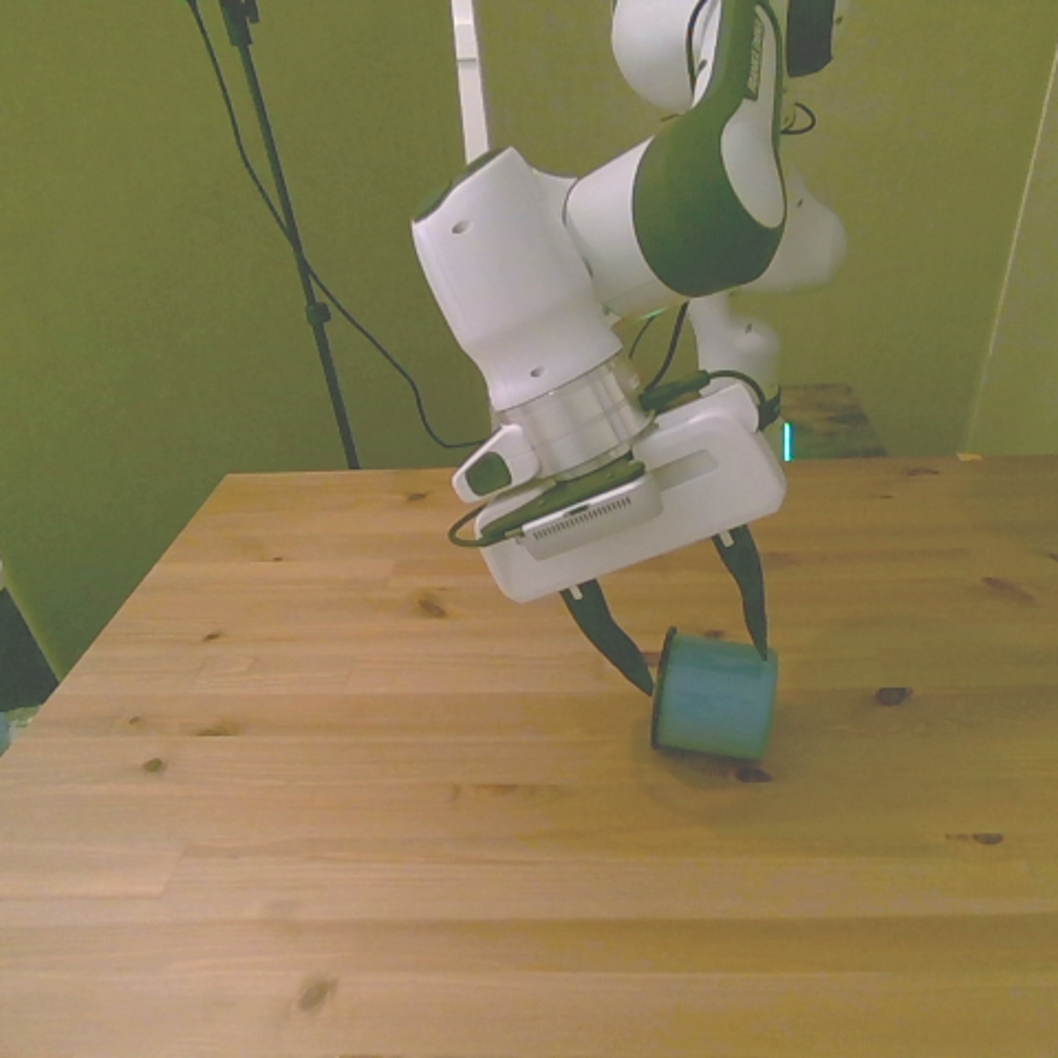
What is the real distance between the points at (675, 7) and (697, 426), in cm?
30.3
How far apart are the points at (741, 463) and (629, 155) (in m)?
0.190
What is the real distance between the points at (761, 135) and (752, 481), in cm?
19.9
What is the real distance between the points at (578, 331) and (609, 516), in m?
0.117
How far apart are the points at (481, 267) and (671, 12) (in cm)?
26.6
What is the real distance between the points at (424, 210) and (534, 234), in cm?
6.3
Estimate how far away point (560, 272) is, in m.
0.480
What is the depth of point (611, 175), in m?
0.503
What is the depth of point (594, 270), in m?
0.521
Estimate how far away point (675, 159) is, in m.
0.463
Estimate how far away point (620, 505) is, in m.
0.536
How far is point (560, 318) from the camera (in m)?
0.483
